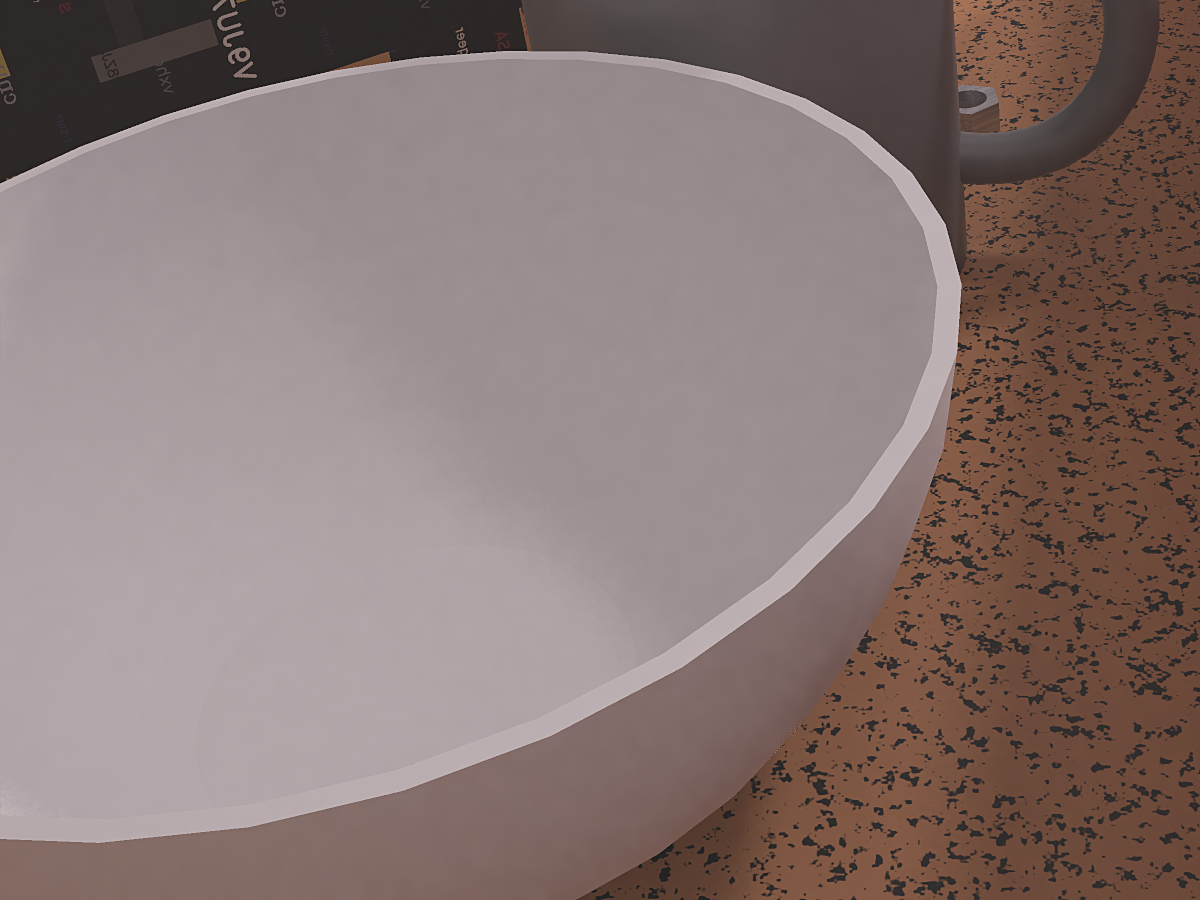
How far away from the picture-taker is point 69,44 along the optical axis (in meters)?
0.41

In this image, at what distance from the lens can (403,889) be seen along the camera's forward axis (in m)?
0.19

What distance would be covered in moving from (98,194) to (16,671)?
8.3cm

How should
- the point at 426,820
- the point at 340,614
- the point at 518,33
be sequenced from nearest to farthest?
the point at 426,820, the point at 340,614, the point at 518,33

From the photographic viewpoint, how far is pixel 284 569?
0.31 metres

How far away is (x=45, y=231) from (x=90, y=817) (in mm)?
101

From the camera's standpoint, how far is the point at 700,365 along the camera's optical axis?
1.000 ft

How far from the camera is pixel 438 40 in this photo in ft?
1.47

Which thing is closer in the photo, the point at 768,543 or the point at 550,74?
the point at 768,543

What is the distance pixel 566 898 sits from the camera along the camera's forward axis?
8.37 inches

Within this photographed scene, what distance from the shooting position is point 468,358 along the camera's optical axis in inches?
12.83

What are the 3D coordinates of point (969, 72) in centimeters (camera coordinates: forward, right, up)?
(43.1, 8.7, 8.9)

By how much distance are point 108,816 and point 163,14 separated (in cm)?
21.5

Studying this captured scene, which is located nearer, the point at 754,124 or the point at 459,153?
the point at 754,124

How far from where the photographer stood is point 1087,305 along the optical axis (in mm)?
347

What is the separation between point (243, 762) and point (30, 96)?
0.658 ft

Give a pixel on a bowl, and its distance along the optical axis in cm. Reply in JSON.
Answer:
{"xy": [445, 472], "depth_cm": 32.3}

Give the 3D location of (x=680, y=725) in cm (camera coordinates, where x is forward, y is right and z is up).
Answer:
(19.1, 0.8, -2.9)
